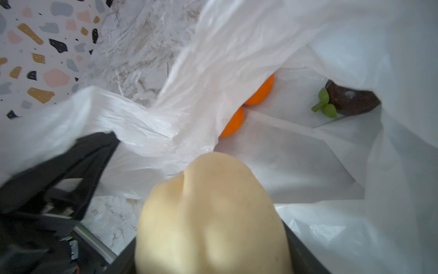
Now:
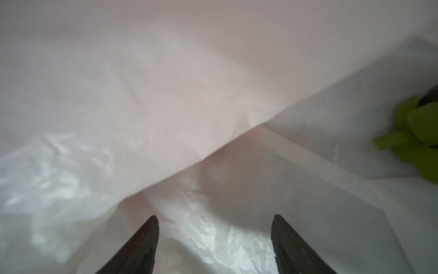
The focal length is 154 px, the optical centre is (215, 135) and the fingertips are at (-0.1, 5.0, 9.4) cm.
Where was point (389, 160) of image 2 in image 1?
[322, 117]
